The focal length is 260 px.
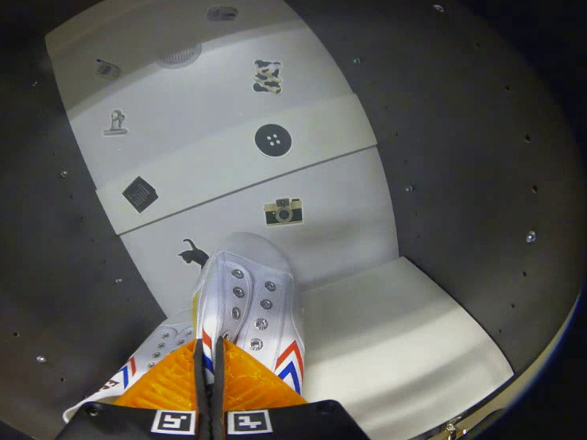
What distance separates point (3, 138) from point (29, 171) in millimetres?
52

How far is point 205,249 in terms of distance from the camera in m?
0.281

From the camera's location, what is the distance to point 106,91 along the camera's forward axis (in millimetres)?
223

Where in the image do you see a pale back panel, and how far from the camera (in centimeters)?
(207, 91), 24.7 centimeters

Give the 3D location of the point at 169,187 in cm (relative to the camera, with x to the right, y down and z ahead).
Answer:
(-13.3, -4.4, 26.0)

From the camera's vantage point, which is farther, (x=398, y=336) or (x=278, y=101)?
(x=278, y=101)

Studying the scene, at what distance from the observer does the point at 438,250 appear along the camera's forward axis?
0.241 metres

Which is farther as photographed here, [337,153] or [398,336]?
[337,153]

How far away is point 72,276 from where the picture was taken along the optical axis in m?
0.164

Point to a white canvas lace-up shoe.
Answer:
(249, 302)

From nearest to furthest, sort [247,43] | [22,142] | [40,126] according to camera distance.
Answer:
[22,142] → [40,126] → [247,43]

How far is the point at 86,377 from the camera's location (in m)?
0.122

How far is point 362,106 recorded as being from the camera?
0.899ft

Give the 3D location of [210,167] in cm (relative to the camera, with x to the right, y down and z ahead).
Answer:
(-8.6, -6.5, 26.4)

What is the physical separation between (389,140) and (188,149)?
0.715 ft

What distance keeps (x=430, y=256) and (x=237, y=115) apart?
0.890 feet

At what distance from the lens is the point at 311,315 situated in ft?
0.864

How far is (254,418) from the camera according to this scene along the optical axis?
0.059m

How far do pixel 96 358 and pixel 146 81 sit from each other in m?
0.347
